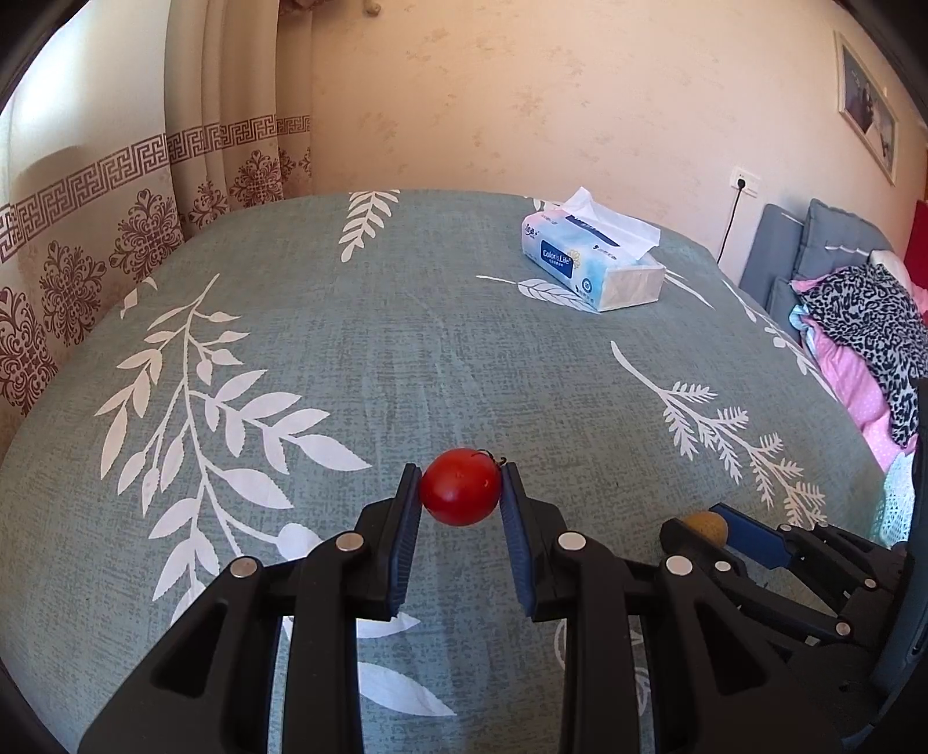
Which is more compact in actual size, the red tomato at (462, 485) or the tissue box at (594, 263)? red tomato
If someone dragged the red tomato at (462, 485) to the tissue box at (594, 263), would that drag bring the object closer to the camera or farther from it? farther
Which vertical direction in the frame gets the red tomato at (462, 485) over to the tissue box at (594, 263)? up
